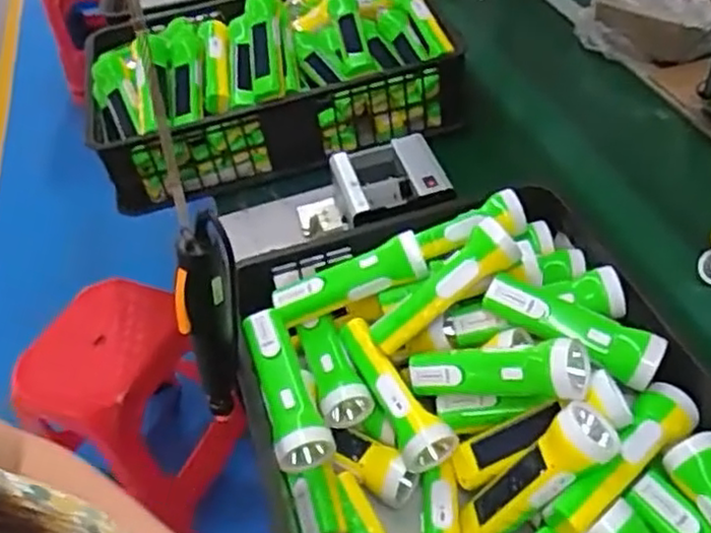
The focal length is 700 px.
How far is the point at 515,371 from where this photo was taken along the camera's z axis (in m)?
0.634

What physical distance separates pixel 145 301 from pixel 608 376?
1048 millimetres

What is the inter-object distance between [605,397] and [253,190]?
668 millimetres

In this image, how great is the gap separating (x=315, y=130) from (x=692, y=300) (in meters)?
0.617

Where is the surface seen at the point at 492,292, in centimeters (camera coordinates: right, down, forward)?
(13.6, 2.7, 70.1)

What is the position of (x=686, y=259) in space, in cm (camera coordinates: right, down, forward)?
(44.0, -0.9, 93.7)

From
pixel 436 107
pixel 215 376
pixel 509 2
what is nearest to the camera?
pixel 215 376

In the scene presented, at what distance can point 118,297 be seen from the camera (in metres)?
1.439

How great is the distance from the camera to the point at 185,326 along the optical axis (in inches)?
25.35

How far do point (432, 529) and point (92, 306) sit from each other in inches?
39.91

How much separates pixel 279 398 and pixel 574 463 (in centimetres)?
26.9

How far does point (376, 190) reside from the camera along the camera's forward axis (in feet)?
2.917

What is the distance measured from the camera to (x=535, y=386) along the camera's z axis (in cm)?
63.0

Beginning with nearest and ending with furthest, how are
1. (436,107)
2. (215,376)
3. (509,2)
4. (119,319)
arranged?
(215,376), (436,107), (119,319), (509,2)

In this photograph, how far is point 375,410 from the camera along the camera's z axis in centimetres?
73.1

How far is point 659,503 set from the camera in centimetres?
60.2

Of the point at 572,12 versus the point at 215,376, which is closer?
the point at 215,376

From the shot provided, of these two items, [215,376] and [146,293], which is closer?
[215,376]

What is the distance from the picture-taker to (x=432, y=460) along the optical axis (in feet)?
2.230

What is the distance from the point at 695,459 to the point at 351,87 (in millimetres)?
724

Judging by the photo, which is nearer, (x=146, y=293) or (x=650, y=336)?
(x=650, y=336)

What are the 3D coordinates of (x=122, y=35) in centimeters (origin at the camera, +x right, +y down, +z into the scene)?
(-42.1, -41.7, 127.0)

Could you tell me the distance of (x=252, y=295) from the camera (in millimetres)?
813
